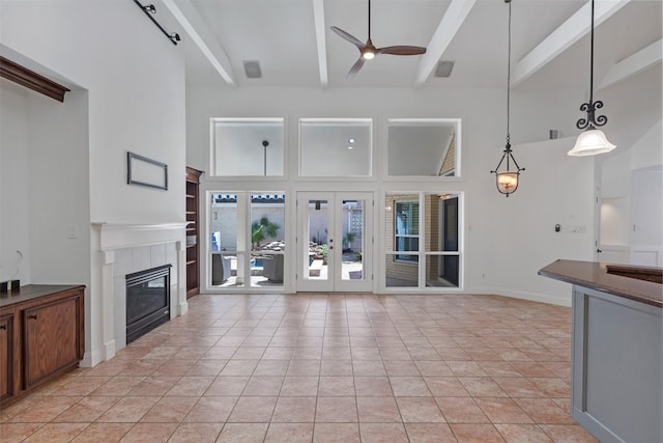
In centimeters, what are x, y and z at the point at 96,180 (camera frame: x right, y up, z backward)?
(-229, 40, -313)

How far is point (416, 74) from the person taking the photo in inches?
234

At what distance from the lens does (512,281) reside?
6.05 m

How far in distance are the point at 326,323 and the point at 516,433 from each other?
2.65 m

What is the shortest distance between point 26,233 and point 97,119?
124 centimetres

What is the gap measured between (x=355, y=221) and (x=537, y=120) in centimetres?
398

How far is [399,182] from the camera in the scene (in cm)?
631

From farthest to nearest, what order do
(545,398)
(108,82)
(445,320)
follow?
(445,320) > (108,82) > (545,398)

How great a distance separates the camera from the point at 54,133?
9.89 ft

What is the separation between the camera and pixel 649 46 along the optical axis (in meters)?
5.11

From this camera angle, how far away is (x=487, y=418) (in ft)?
7.63

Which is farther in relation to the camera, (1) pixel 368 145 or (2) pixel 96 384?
(1) pixel 368 145

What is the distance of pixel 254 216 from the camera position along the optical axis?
6.38m

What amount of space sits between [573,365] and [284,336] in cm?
287

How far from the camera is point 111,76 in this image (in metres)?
3.35

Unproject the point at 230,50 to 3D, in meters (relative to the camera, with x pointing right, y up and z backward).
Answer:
(-1.74, 2.94, -5.53)

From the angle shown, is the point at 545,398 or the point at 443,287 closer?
the point at 545,398

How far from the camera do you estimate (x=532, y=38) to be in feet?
17.1

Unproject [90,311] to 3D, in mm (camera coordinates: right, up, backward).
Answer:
(-2322, -869, -3100)

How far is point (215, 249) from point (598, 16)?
6.86 meters

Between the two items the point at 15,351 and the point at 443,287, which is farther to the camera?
the point at 443,287

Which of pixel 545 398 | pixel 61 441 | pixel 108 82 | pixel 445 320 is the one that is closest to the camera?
pixel 61 441

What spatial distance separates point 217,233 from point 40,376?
3884 mm
